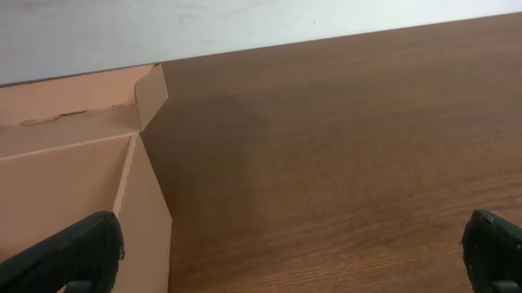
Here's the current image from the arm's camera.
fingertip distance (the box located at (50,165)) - 24.0 centimetres
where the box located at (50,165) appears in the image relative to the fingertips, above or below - above
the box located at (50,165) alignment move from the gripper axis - left by 17.9 centimetres, down by 8.1 centimetres
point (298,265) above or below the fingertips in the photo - below
